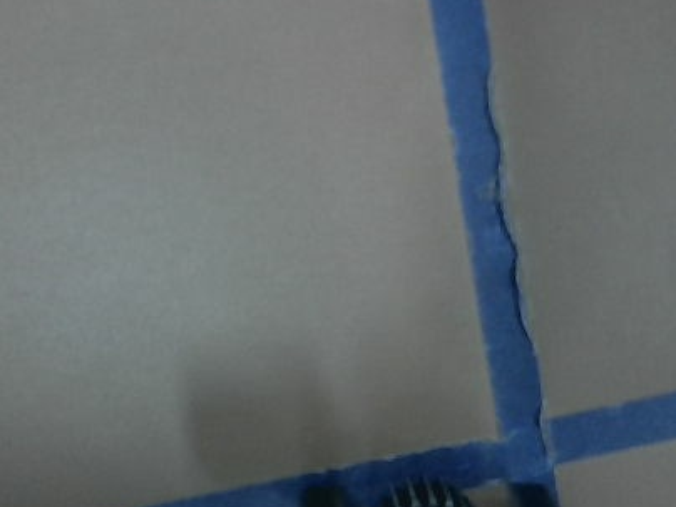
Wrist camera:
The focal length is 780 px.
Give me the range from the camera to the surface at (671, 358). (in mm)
about 155 millimetres
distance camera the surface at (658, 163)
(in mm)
about 149 millimetres
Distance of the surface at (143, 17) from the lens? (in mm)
about 141 millimetres
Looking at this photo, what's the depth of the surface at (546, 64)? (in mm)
about 146 millimetres
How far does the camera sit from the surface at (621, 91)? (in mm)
about 147 millimetres
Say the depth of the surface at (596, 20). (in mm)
about 145 millimetres
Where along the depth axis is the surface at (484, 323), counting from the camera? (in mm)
about 152 millimetres
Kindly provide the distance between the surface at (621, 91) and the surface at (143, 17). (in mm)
about 90 millimetres
